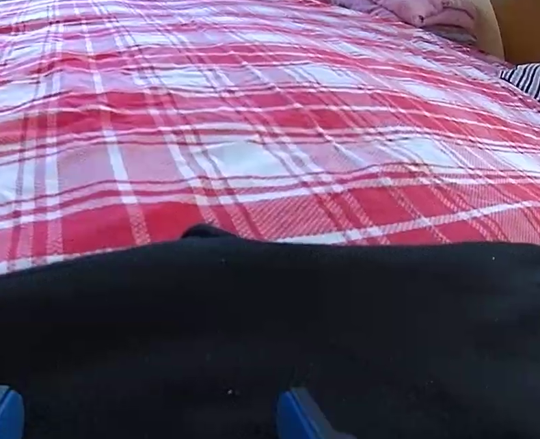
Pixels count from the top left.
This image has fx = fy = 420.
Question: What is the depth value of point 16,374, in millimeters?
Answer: 106 millimeters.

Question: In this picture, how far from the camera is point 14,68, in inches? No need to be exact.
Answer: 15 inches.

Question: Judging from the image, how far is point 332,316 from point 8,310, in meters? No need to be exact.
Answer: 0.12 meters.

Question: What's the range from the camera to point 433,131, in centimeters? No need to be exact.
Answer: 39 centimeters.

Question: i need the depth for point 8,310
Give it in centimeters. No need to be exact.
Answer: 12 centimeters.

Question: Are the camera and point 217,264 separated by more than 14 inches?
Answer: Nope.

